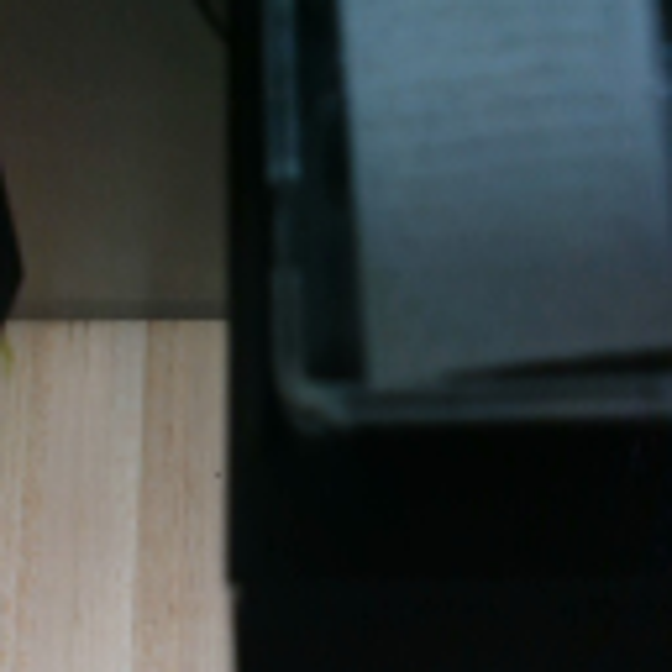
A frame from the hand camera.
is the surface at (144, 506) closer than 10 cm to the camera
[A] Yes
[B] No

[B]

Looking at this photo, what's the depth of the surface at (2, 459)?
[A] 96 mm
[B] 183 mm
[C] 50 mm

[B]

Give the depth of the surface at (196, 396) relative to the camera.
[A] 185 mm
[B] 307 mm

[A]

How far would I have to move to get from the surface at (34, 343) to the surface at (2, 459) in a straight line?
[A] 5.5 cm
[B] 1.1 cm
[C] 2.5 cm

[C]

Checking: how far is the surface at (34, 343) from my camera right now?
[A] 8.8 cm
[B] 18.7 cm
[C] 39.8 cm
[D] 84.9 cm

[B]

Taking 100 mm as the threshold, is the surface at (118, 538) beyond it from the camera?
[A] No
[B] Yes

[B]

